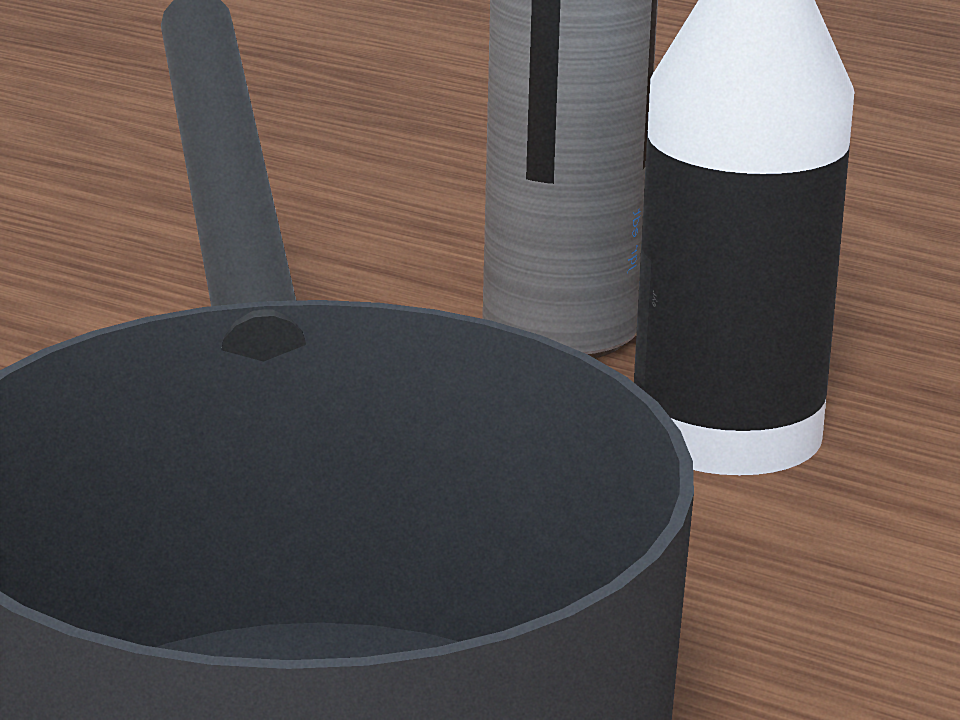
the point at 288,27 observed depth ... 112 cm
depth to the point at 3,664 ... 49 cm
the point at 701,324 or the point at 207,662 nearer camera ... The point at 207,662
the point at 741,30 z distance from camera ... 69 cm
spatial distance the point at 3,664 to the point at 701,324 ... 29 cm
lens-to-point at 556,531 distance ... 61 cm
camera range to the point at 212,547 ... 63 cm
